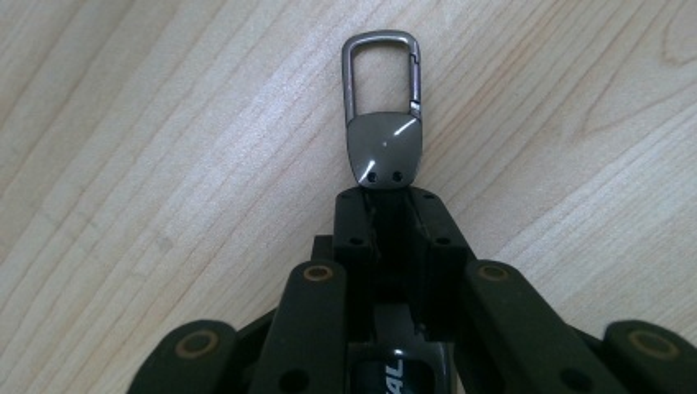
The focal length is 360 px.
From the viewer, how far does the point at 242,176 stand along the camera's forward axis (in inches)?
4.39

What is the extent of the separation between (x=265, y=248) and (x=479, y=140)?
0.075 metres

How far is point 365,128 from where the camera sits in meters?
0.085

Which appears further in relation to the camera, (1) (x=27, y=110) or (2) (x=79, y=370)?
(2) (x=79, y=370)

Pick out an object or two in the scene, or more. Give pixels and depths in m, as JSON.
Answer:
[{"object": "dark metal carabiner clip", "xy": [382, 115], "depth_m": 0.085}]

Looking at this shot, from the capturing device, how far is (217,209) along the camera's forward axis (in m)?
0.114

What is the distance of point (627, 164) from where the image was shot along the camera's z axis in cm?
10.6

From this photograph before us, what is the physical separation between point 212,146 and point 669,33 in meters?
0.134

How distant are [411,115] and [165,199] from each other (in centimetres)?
8.1

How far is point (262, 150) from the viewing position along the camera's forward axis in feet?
0.359

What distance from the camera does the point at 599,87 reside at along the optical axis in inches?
4.01

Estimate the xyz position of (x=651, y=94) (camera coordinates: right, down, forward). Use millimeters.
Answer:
(87, -30, 102)

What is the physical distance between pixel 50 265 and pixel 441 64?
143mm

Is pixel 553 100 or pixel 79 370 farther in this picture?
pixel 79 370

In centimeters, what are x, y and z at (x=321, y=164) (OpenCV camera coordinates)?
(-0.8, -1.0, 11.0)

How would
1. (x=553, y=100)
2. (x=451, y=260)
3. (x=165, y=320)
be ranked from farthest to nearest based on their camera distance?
(x=165, y=320)
(x=553, y=100)
(x=451, y=260)

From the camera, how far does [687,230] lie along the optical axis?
11.0 cm

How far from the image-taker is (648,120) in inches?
4.07
